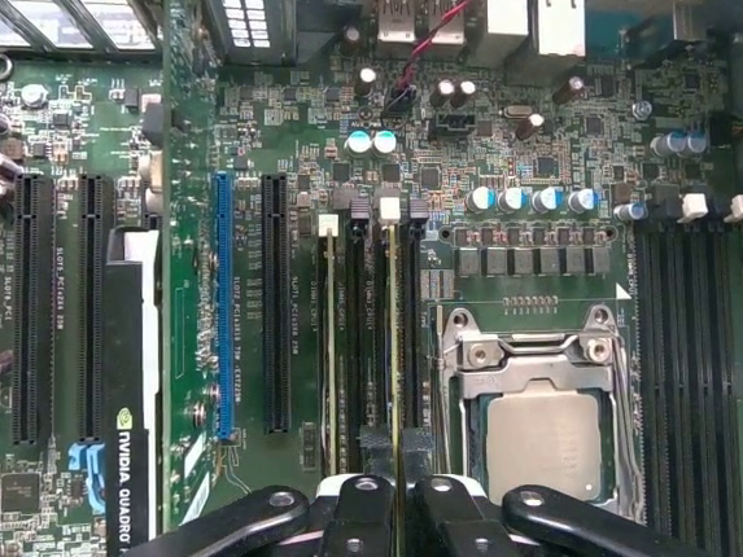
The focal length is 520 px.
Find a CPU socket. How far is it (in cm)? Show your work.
Location: (546, 435)
Endpoints: (439, 416), (630, 411)
Apparent size = sqrt((630 - 439)**2 + (416 - 411)**2) = 191 px
Real size ~ 7.5 cm
Depth = focal length * real size / apparent size = 520 * 7.5 / 191 = 20.4 cm
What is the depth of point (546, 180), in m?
0.199
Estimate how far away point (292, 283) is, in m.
0.186
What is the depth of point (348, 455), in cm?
18.2
